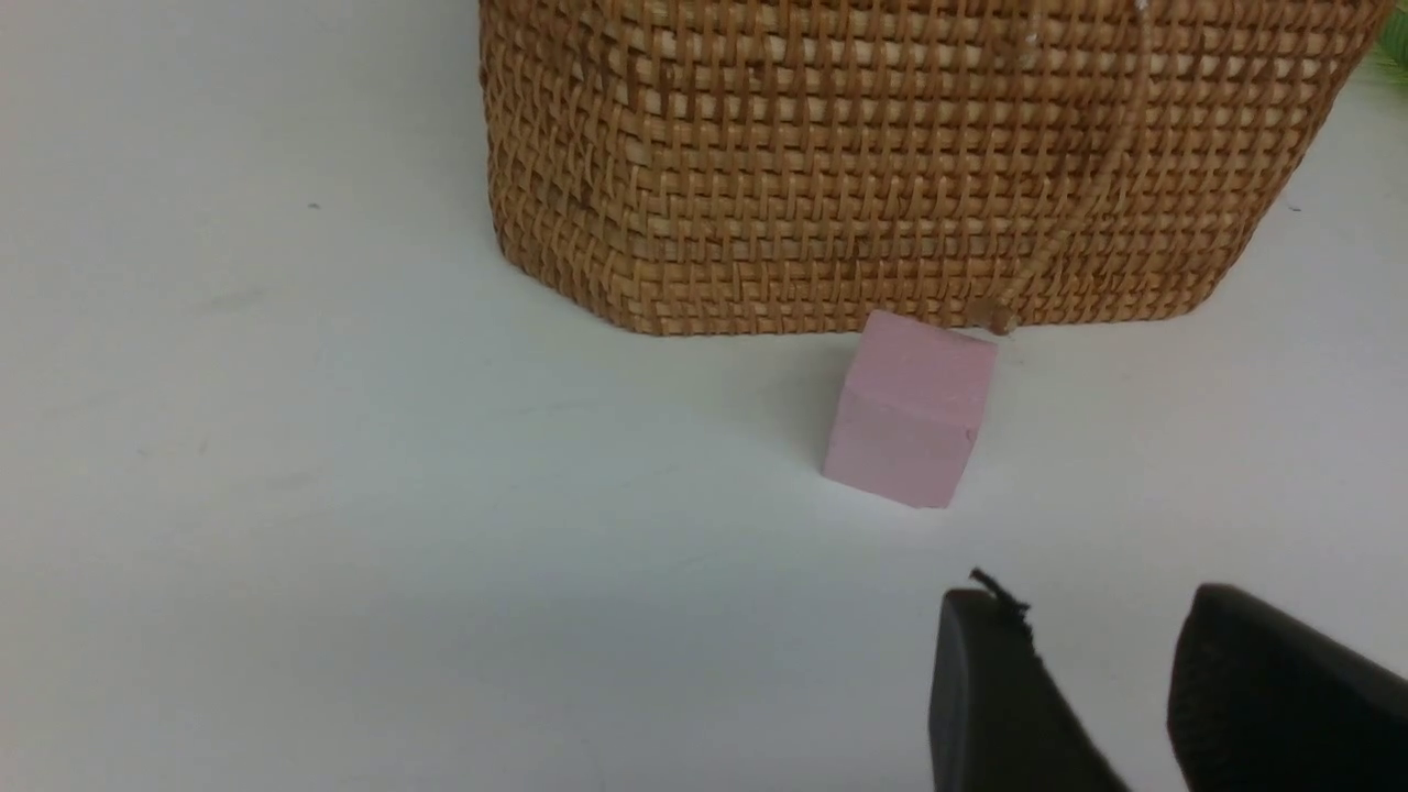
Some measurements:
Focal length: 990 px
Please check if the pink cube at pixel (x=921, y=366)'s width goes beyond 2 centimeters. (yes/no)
yes
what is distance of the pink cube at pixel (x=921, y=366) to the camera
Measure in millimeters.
252 millimeters
